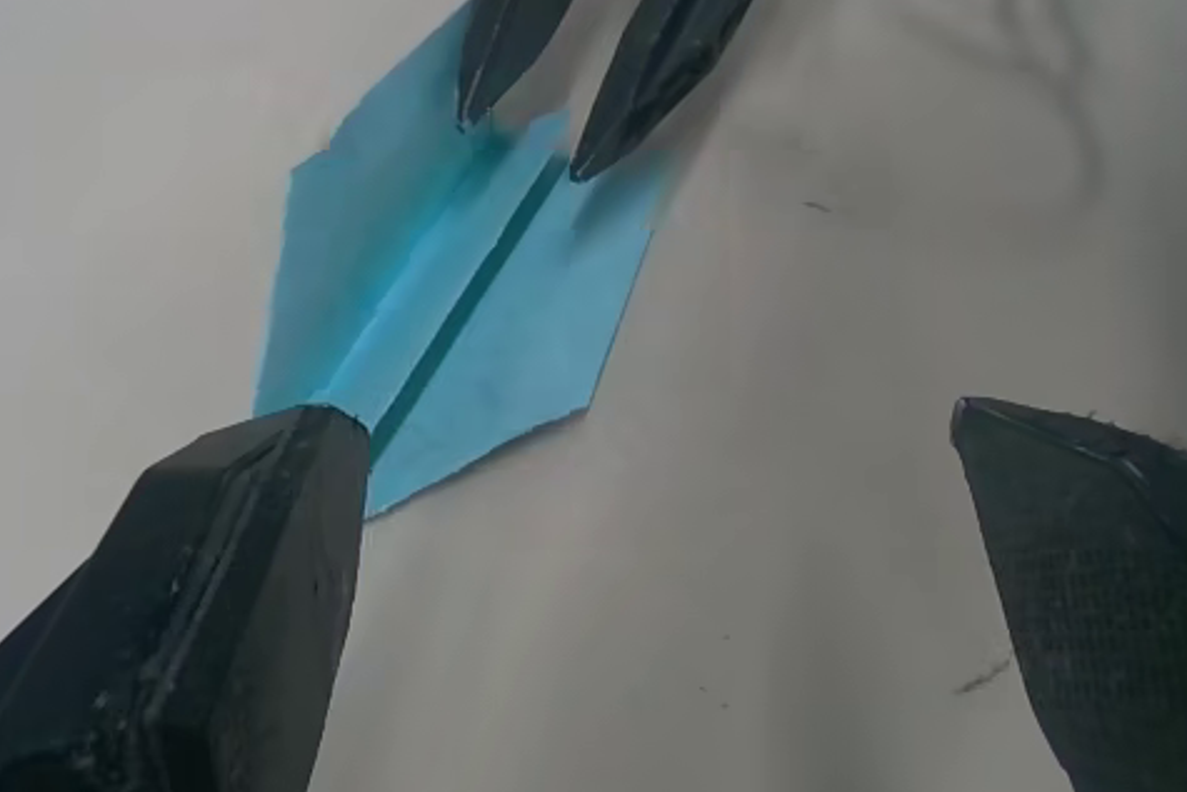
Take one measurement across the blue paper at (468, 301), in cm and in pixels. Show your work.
Physical size ≈ 7.6 cm
Edges: (309, 160), (586, 406)
Apparent size = √((586 − 309)² + (406 − 160)²) = 370 px
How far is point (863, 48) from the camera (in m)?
0.27
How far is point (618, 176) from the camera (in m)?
0.24
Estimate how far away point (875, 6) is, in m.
0.28
